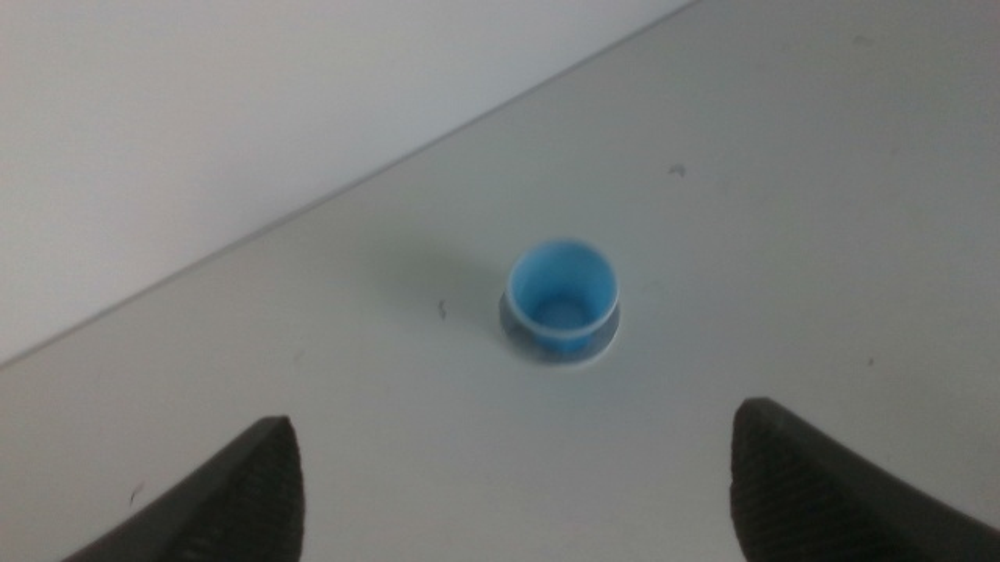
How long is a straight line from the fingertips to the cup at pixel <561, 297>?
A) 104.0 cm
B) 65.8 cm
C) 26.3 cm
D) 41.6 cm
-> D
